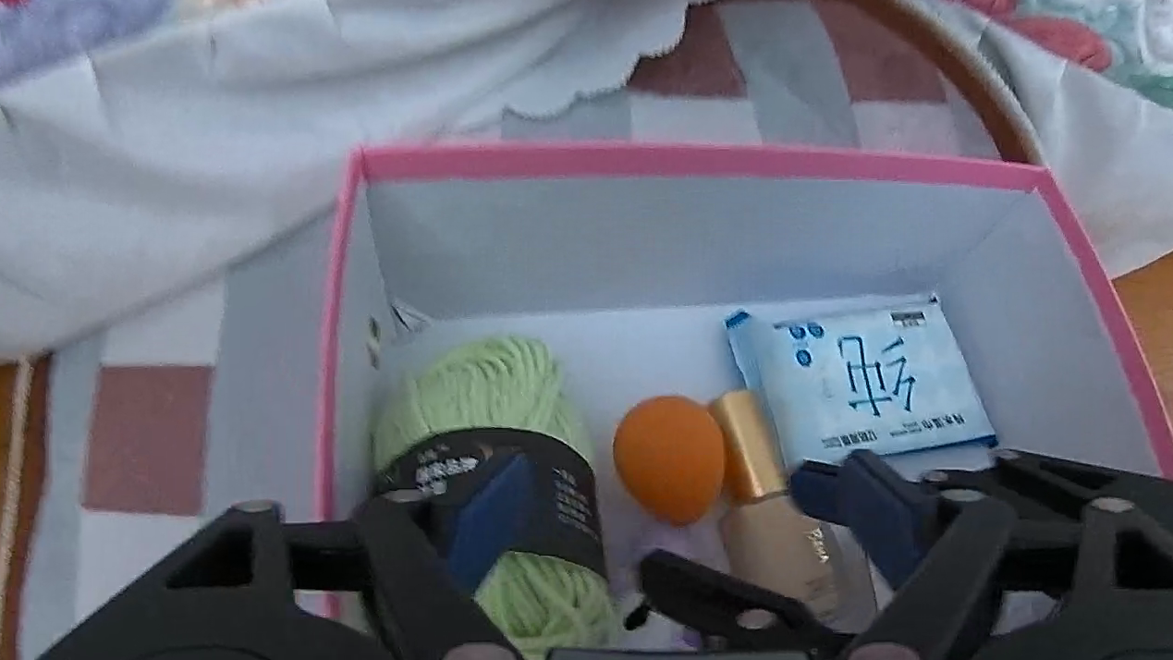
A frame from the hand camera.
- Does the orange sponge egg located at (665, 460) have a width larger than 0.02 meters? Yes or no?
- yes
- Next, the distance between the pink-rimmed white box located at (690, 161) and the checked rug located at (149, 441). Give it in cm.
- Estimated: 25.6 centimeters.
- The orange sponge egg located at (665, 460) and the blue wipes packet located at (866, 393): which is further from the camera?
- The blue wipes packet is further.
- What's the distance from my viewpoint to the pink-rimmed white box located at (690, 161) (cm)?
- I'd estimate 23.3 centimeters.
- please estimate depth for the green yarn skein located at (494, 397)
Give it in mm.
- Roughly 209 millimeters.
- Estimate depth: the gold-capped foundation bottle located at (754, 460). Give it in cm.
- About 26.6 centimeters.
